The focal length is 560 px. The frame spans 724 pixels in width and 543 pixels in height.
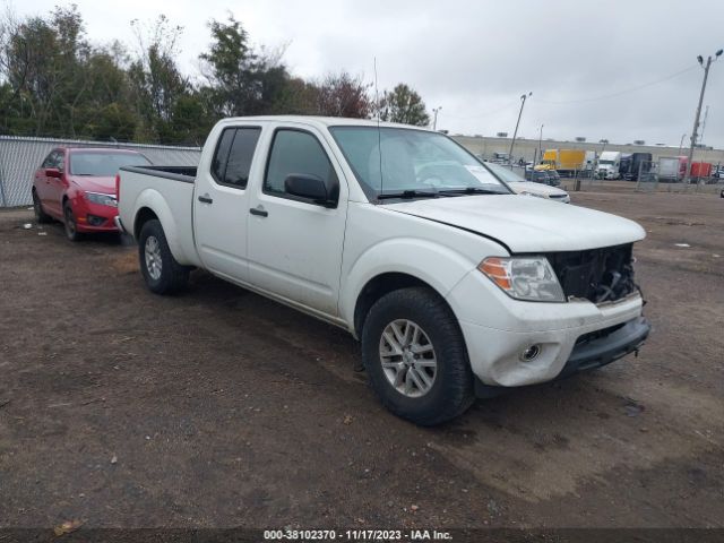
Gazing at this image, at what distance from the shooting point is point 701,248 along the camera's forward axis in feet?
35.2

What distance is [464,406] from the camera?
10.8ft

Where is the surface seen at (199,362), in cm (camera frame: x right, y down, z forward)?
(-129, 72, 442)

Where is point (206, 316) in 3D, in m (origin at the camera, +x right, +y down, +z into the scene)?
(-1.56, 0.45, 5.57)

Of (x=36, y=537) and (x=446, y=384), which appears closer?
(x=36, y=537)

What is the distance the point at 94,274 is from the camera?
284 inches

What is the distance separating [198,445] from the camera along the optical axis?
3.24m

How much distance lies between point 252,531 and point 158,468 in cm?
74

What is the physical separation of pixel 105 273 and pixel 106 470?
4.84 m

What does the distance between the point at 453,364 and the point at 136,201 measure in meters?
4.52

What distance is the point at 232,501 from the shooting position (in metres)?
2.76

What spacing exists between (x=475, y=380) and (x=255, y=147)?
9.15 ft

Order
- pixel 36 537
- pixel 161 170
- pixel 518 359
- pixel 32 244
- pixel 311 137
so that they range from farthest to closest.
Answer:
pixel 32 244 > pixel 161 170 > pixel 311 137 > pixel 518 359 > pixel 36 537

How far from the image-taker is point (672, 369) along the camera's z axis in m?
4.58

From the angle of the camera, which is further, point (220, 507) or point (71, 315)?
point (71, 315)

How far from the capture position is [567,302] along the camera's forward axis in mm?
3141

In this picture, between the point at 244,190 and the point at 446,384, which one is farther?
the point at 244,190

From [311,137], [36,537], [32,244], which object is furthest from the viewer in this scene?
[32,244]

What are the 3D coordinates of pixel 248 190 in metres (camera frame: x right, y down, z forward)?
(-0.95, -0.68, 4.67)

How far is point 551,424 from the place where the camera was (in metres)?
3.63

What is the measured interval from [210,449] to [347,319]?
1251 millimetres

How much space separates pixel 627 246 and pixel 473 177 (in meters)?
1.38

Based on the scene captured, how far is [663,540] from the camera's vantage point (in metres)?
2.59
